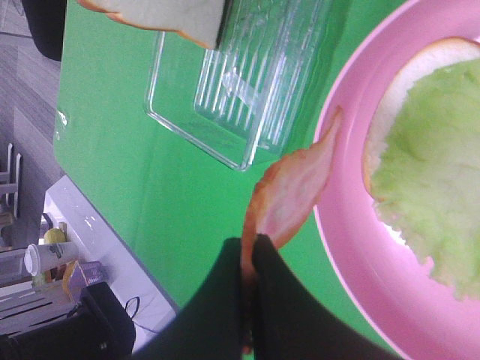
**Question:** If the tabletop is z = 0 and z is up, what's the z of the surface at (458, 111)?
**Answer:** Its height is 0.027 metres.

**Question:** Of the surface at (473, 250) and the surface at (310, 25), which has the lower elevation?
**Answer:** The surface at (310, 25) is lower.

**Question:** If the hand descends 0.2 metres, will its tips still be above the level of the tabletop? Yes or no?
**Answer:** No.

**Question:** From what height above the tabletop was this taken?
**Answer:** It's 0.234 metres up.

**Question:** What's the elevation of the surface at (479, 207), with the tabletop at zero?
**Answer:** Its height is 0.029 metres.

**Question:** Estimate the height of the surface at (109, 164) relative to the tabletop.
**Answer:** It's 0.000 metres up.

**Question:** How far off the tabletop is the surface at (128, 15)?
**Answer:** Its height is 0.087 metres.

